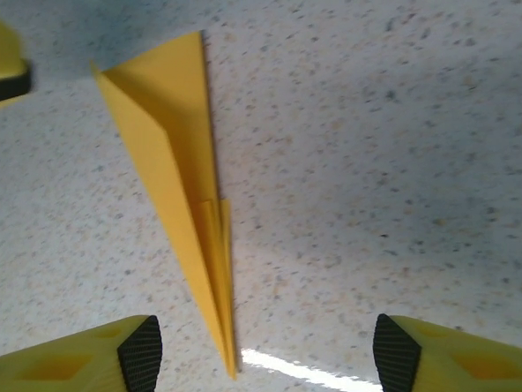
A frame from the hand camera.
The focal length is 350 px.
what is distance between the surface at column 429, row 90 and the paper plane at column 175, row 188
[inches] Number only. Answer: 5.3
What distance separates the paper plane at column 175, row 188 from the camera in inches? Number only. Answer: 7.6
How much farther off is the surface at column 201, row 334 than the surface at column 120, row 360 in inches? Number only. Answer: 4.7
